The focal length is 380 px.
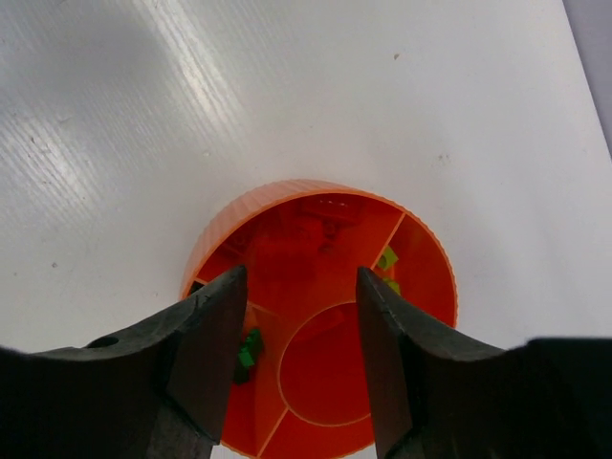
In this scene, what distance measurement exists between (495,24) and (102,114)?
0.285 meters

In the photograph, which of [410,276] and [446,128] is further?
[446,128]

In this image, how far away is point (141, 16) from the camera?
226mm

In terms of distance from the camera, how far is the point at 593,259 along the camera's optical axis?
34.2 centimetres

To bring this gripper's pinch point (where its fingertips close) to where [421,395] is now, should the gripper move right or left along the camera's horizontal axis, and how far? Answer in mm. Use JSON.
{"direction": "right", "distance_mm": 22}

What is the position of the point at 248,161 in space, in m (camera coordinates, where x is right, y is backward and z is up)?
(-0.044, -0.255, 0.045)

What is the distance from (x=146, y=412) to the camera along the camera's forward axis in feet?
0.207

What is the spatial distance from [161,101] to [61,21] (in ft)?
0.223

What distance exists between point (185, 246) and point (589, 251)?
349mm

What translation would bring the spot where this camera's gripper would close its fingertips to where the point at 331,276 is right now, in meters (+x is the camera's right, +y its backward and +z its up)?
(0.014, -0.037, -0.006)

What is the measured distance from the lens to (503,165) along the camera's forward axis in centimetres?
30.3

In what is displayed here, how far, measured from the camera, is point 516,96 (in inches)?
11.61

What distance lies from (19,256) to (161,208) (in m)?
0.090

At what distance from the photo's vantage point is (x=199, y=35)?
0.772ft

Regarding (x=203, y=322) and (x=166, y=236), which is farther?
(x=166, y=236)

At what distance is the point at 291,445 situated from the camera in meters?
0.202

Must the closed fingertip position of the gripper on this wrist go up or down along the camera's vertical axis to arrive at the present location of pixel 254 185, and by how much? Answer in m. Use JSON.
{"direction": "up", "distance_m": 0.048}

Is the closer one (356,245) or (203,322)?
(203,322)

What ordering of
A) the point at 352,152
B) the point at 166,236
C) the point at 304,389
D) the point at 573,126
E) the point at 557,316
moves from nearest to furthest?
the point at 304,389
the point at 166,236
the point at 352,152
the point at 573,126
the point at 557,316

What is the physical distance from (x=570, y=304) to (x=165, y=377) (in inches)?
15.12

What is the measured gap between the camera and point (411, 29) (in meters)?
0.266

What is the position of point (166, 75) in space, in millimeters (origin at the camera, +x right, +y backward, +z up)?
(-92, -235, 96)

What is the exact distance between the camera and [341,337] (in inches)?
8.58

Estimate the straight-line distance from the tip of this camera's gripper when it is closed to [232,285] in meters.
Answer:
0.034

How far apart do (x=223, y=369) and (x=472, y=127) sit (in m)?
0.263

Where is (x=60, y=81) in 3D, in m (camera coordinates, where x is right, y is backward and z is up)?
(-0.151, -0.222, 0.087)

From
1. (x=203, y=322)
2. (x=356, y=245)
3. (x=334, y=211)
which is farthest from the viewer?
(x=334, y=211)
